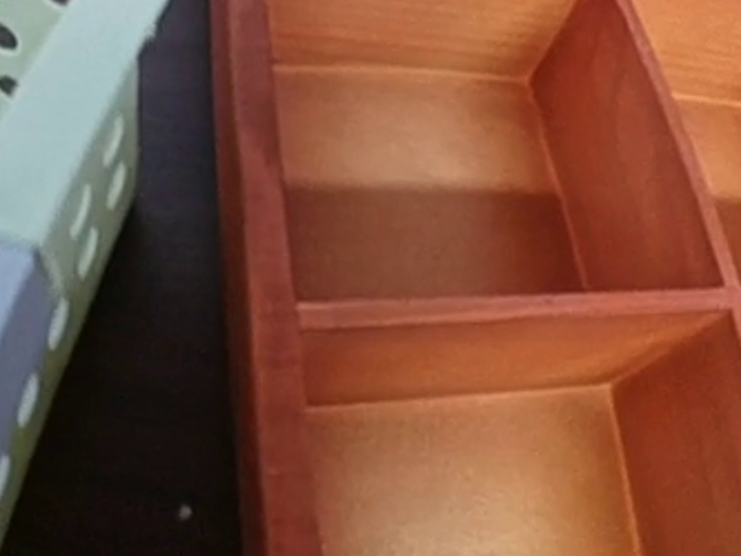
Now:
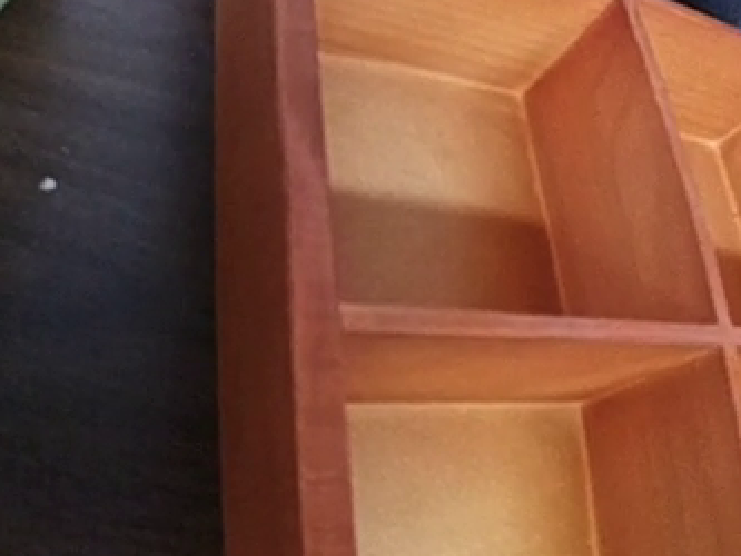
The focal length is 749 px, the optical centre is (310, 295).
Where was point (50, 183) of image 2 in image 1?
[186, 511]
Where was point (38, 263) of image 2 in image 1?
out of view
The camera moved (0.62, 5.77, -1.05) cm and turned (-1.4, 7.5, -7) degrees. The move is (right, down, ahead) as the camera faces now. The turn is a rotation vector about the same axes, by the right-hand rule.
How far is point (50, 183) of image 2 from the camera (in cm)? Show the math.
Match in image 1: (186, 511)
Lens distortion: too large to triangulate
Depth ≈ 14.8 cm
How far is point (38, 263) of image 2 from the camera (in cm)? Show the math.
Match in image 1: out of view, so can't triangulate
Depth ≈ 14.1 cm
